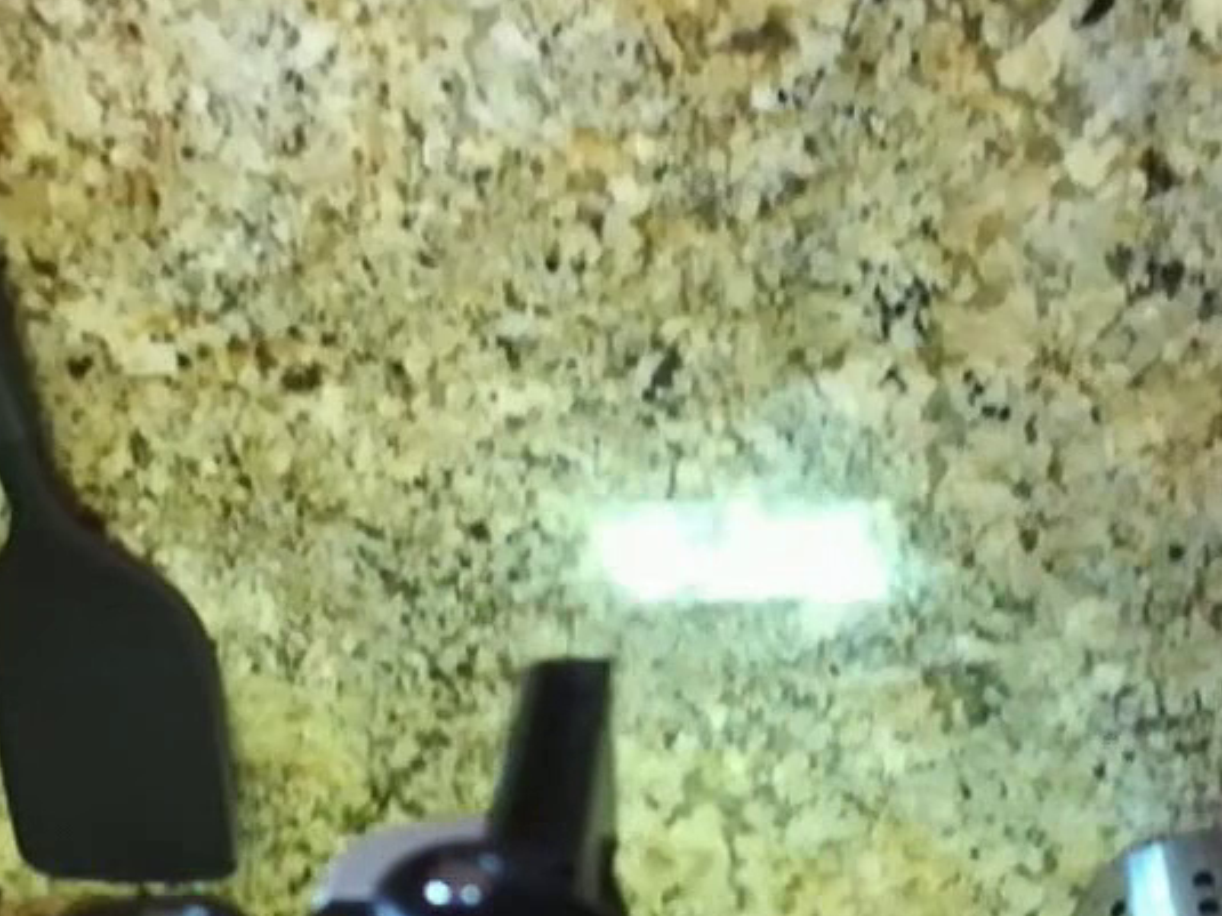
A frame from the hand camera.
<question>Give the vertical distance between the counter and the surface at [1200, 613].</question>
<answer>It's 0 millimetres up.</answer>
